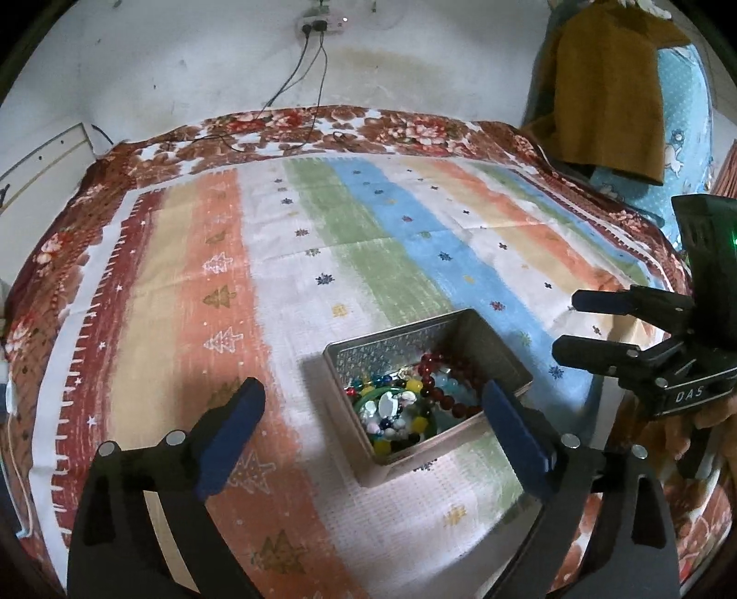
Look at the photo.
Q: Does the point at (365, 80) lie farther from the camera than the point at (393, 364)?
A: yes
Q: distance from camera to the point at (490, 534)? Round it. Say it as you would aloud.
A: sixteen centimetres
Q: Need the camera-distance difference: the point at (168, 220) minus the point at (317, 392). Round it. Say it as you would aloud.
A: seventeen centimetres
